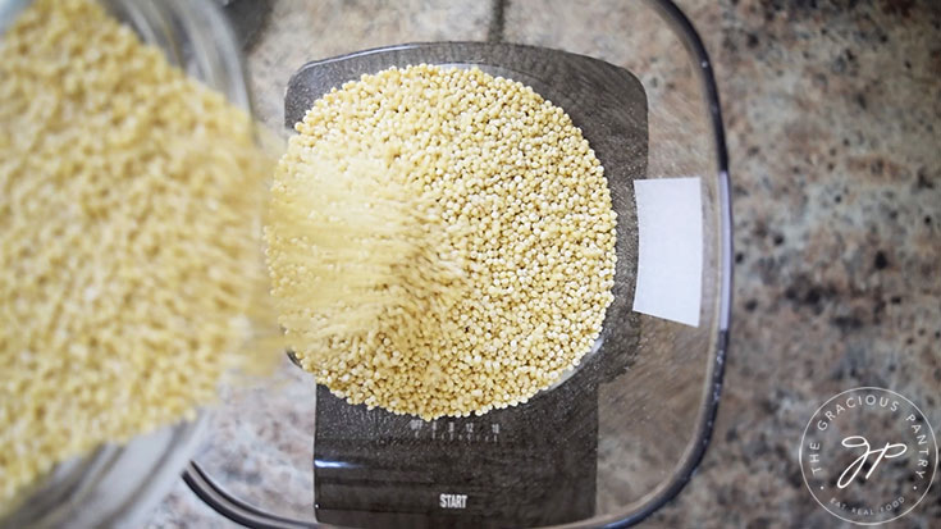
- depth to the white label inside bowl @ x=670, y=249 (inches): 14
